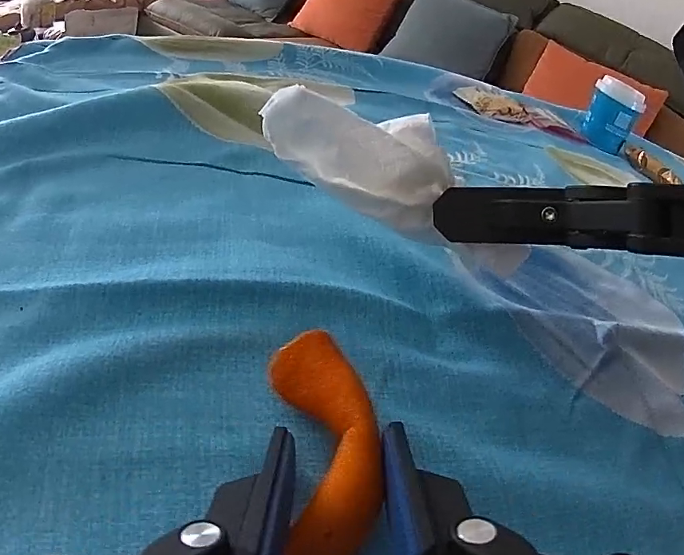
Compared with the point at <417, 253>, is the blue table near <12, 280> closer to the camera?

yes

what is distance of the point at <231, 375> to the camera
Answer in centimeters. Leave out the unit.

14

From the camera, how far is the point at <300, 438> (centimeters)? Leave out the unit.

13

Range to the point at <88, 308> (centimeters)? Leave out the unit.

14

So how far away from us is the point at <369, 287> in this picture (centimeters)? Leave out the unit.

18

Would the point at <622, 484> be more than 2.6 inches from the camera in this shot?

yes

